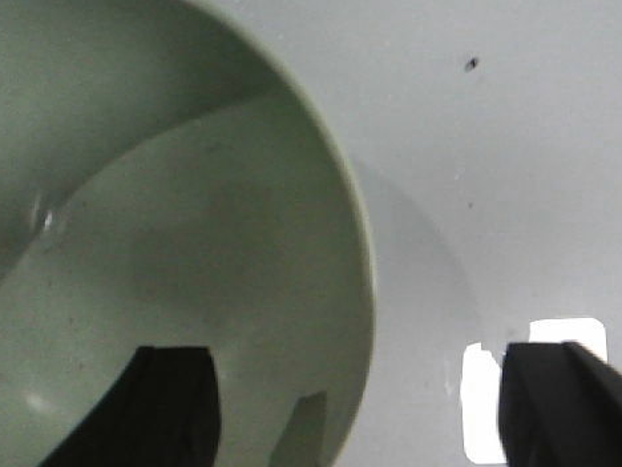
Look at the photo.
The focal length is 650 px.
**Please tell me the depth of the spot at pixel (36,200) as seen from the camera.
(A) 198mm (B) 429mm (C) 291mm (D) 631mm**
A

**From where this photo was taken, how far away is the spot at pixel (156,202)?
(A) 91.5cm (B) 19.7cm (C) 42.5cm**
B

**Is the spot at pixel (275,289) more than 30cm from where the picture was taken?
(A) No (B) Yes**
A

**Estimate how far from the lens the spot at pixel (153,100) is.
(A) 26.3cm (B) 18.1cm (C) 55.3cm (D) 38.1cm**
B

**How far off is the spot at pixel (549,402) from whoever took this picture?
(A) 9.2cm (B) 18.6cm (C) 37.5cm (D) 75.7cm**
A

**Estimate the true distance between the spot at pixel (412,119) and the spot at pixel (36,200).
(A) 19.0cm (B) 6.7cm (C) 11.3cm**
C

